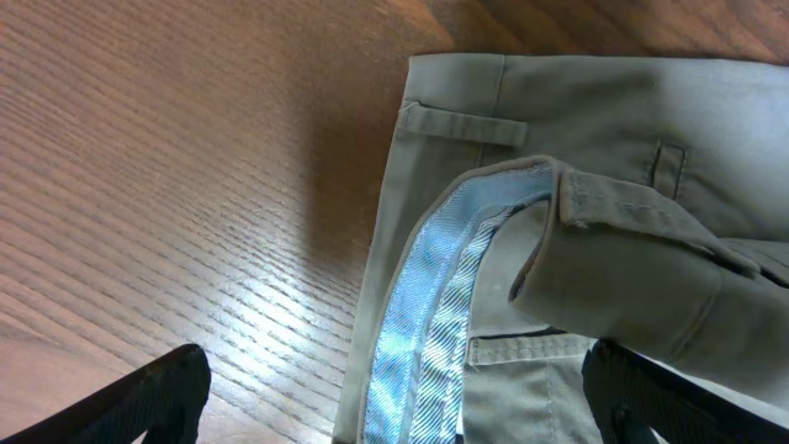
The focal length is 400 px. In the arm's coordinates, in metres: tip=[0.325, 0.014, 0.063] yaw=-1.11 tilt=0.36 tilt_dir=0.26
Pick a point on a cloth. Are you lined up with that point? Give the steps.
Cloth: pixel (618, 254)
Where the gripper would land: (381, 284)
Offset right in the picture ≈ 0.053 m
Offset up in the picture ≈ 0.026 m
Picture right, in the arm's axes = (cos(yaw), sin(yaw)) = (cos(-1.11), sin(-1.11)) = (0.445, -0.896)
Picture up, in the arm's axes = (-sin(yaw), cos(yaw)) = (0.896, 0.445)
Move = offset right × picture right + offset up × picture up = 0.053 × (0.445, -0.896) + 0.026 × (0.896, 0.445) = (0.047, -0.036) m
Goal = tip + move = (0.325, 0.014) + (0.047, -0.036) = (0.372, -0.022) m
Length of the move = √(0.047² + (-0.036)²) = 0.059 m
Lined up (within 0.02 m)? 0.059 ≥ 0.02, so no
